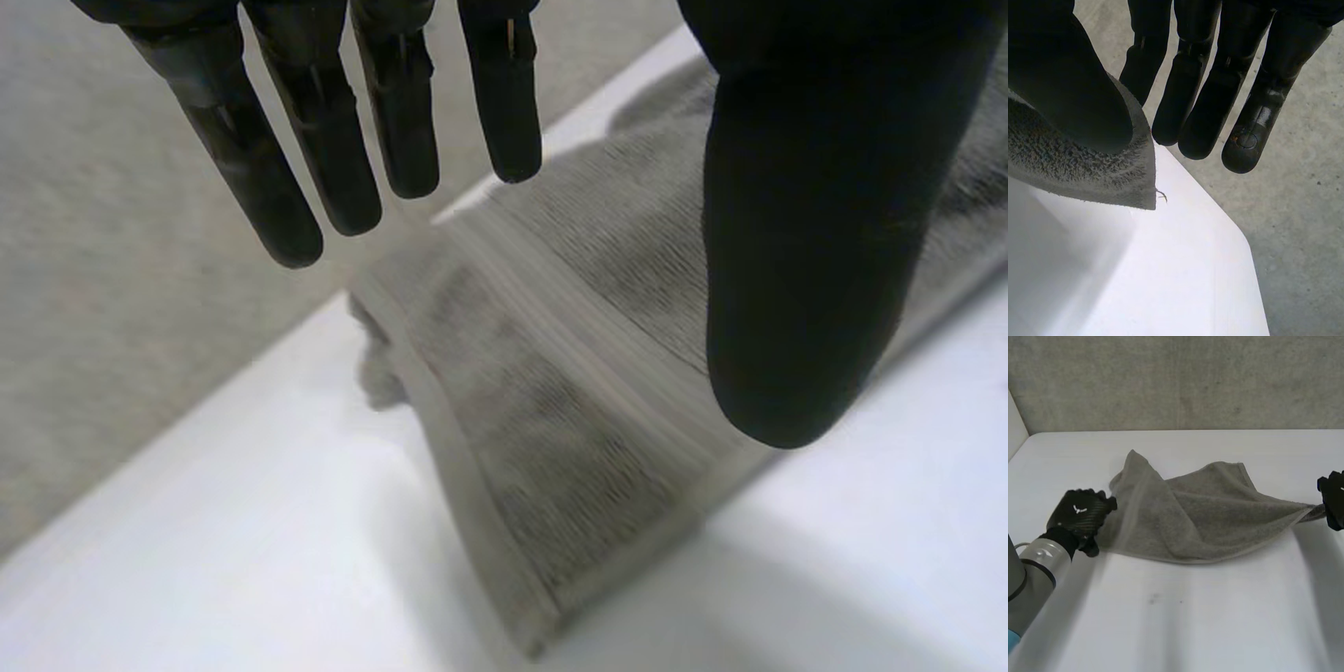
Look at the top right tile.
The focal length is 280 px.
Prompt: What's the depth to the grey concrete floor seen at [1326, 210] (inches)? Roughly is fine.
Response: About 26in

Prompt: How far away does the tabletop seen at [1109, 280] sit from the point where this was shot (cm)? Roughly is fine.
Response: About 22cm

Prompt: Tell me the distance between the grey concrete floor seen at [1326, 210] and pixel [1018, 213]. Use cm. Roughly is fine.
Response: About 66cm

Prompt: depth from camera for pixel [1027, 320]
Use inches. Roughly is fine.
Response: About 6in

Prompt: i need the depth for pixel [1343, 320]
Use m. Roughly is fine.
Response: About 0.72m

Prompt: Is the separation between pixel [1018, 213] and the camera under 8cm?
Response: No

